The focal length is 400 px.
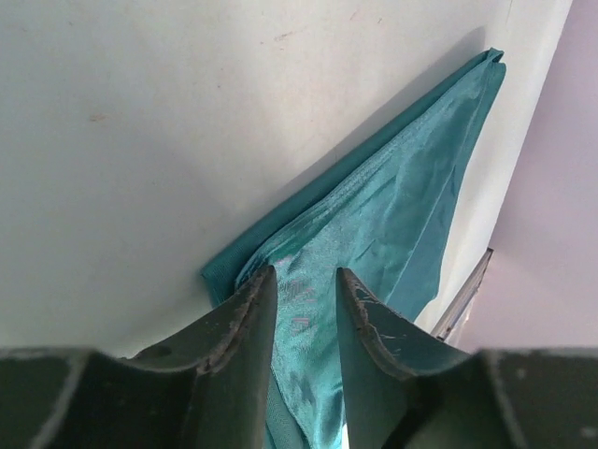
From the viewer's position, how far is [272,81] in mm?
118

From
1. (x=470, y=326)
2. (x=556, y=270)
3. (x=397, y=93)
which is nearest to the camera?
(x=397, y=93)

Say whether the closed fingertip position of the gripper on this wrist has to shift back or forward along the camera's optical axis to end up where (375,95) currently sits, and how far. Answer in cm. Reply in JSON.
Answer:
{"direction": "forward", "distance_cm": 2.0}

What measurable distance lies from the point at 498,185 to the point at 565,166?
0.472 feet

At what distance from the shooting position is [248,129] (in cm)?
11.8

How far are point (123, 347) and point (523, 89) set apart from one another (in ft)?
1.447

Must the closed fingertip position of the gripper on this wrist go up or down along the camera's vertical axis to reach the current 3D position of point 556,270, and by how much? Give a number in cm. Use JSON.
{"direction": "down", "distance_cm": 5.7}

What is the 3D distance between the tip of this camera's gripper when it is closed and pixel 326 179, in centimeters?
3.9

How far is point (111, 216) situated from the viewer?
9.3cm

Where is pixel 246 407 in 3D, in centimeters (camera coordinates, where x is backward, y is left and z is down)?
(-9.8, 1.3, 4.5)

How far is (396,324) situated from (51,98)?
0.271 feet

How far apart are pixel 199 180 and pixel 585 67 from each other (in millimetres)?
567

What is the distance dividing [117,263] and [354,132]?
0.107 m

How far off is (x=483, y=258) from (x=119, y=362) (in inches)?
28.07

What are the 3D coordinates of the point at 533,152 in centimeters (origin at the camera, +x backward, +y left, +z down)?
(-57.5, -34.2, -10.4)

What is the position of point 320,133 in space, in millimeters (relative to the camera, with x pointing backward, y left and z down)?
(-148, -8, -33)

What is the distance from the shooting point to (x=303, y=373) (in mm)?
199

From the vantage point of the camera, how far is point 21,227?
0.258 ft

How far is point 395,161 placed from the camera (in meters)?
0.194

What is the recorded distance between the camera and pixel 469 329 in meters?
0.814

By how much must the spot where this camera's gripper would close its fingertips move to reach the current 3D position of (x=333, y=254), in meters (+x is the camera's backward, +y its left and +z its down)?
(-0.033, -0.015, -0.005)

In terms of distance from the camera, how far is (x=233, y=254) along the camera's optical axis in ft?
0.433

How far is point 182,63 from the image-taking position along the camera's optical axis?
9.3cm

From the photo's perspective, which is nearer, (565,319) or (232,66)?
(232,66)

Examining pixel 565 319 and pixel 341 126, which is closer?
pixel 341 126

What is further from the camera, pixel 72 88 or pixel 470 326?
pixel 470 326

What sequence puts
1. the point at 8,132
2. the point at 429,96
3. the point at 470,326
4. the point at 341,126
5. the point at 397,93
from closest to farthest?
the point at 8,132, the point at 341,126, the point at 397,93, the point at 429,96, the point at 470,326
